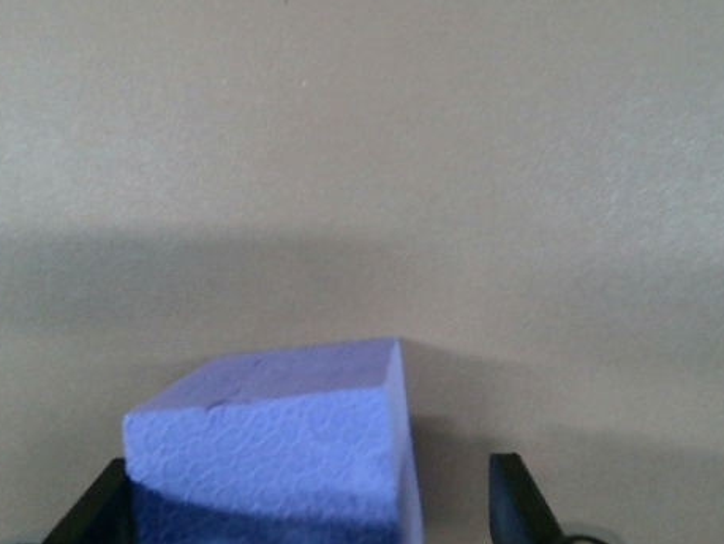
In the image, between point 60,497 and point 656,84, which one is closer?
point 656,84

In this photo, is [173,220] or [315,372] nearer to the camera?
[315,372]

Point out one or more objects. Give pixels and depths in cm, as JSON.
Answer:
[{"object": "tilted purple block", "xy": [267, 446], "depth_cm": 13.3}]

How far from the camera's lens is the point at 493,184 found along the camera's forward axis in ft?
0.592

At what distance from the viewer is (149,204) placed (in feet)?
0.631

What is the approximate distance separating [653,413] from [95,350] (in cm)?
17.2

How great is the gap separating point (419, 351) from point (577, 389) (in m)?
0.047

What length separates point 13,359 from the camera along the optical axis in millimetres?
200

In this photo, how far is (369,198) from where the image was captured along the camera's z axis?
18.5cm

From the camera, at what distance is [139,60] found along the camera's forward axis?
0.190 m

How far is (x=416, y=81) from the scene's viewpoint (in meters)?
0.181

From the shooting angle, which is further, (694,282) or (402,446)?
(694,282)

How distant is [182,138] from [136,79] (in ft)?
0.080

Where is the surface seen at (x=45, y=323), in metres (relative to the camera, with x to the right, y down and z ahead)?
(-0.103, 0.017, 0.198)

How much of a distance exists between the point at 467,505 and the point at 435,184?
9.7cm

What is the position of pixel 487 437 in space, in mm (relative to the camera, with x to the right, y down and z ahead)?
(37, 49, 185)

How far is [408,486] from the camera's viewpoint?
0.157 metres

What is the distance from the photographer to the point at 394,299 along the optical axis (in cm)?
18.6
